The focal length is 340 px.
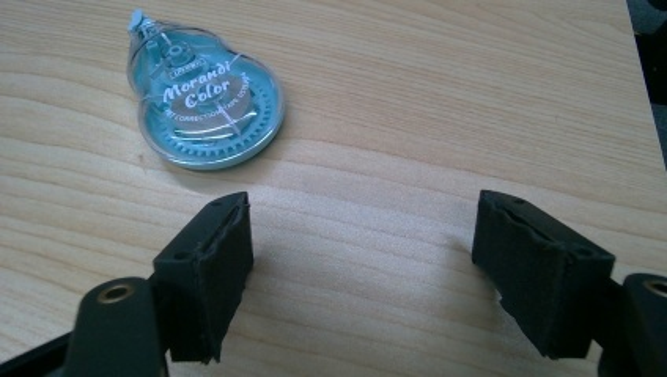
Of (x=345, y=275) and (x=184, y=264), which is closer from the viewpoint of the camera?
(x=184, y=264)

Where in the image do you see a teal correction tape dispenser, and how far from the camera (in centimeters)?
[203, 107], 11.9 centimeters

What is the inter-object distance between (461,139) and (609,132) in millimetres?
60

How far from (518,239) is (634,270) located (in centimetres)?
6.9

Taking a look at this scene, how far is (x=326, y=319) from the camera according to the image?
101 mm

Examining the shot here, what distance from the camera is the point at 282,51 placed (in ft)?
0.518

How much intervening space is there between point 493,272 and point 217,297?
64 mm

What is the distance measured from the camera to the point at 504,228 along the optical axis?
7.9cm

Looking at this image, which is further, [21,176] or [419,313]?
[21,176]

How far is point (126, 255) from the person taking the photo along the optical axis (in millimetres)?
110

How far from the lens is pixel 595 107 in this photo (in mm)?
142

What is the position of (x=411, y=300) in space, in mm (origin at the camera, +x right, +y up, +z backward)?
(24, -34, -103)

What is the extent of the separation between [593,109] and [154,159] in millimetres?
177

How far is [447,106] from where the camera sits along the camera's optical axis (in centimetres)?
14.1

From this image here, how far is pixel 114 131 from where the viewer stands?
134 millimetres

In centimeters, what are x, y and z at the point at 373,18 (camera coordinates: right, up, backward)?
(2.0, 8.5, -17.0)

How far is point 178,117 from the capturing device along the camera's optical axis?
0.119 m

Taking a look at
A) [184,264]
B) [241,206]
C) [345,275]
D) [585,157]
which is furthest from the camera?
[585,157]
